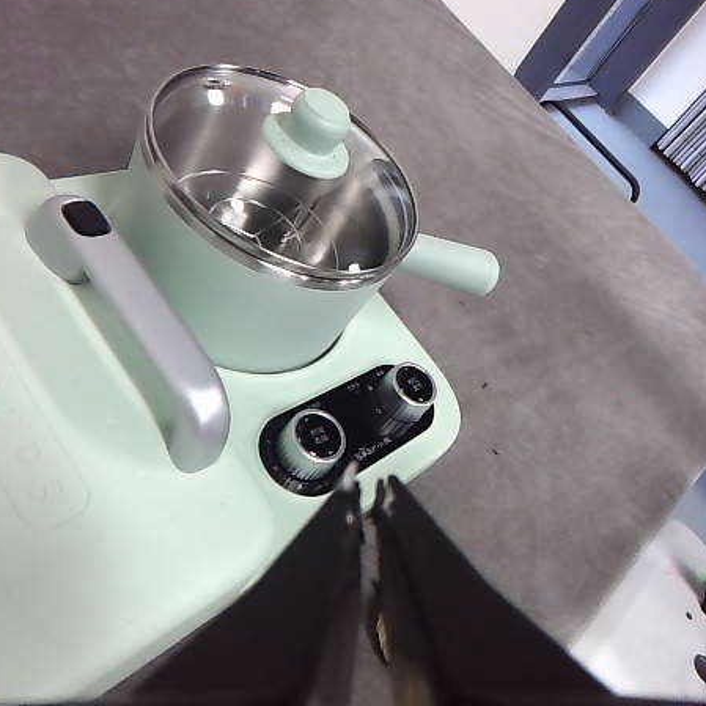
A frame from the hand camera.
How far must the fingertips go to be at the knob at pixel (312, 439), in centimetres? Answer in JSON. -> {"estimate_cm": 25.8}
